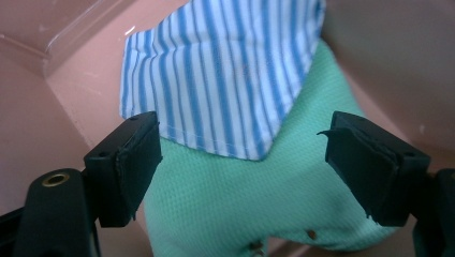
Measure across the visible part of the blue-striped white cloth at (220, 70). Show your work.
Physical size ≈ 12.8 cm
Edges: (124, 59), (301, 81)
Apparent size = √((301 - 124)² + (81 - 59)²) = 178 px
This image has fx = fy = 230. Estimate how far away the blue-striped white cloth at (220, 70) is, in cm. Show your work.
Depth = focal length · physical size / apparent size = 230 · 12.8 / 178 = 16.5 cm
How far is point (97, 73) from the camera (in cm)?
18.0
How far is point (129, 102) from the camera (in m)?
0.165
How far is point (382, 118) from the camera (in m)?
0.155
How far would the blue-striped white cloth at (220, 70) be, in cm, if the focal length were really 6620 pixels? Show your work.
Depth = focal length · physical size / apparent size = 6620 · 12.8 / 178 = 476.0 cm
